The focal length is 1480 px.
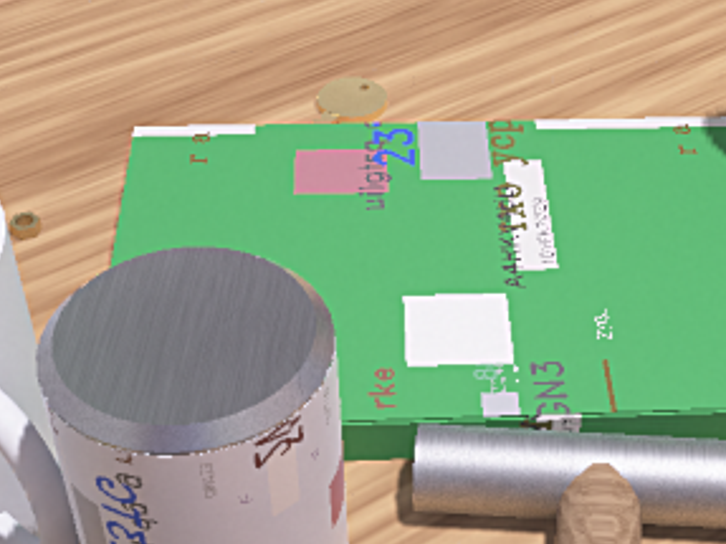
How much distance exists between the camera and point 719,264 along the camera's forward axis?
50.4 centimetres

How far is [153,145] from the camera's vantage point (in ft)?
1.85

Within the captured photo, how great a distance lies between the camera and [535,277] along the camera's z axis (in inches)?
19.74

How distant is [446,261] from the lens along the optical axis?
50.9 centimetres

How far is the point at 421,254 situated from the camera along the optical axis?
51.2cm

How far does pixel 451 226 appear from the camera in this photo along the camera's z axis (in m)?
0.52

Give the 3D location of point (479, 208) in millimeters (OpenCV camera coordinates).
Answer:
(42, -23, 530)

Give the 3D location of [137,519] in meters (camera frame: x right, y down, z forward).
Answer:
(-0.049, 0.055, 0.329)

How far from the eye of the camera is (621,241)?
514 millimetres

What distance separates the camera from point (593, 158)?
0.55 m
